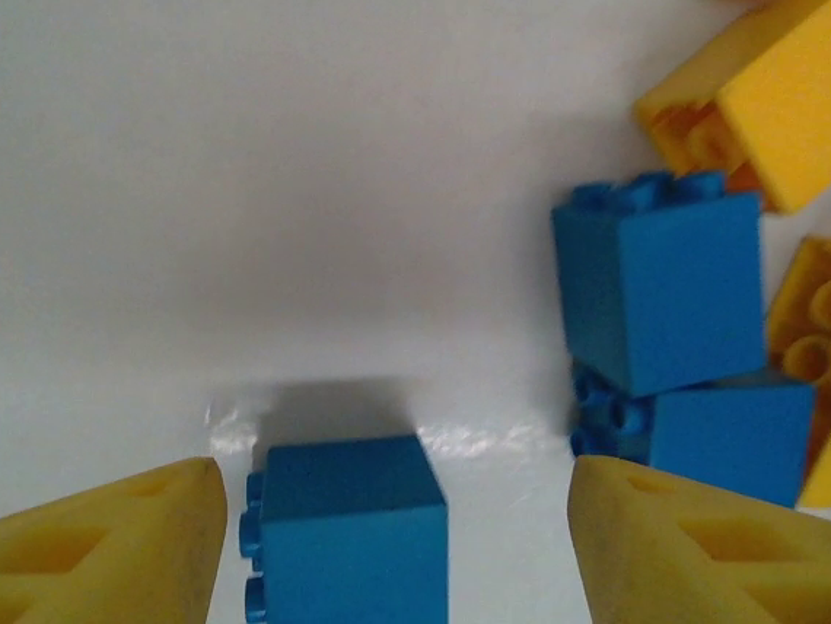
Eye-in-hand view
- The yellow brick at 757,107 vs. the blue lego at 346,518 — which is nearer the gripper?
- The blue lego
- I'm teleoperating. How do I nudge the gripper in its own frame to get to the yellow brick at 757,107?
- 0.071 metres right, then 0.053 metres up, then 0.046 metres forward
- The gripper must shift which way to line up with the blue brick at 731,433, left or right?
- Right
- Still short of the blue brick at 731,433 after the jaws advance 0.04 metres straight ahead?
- No
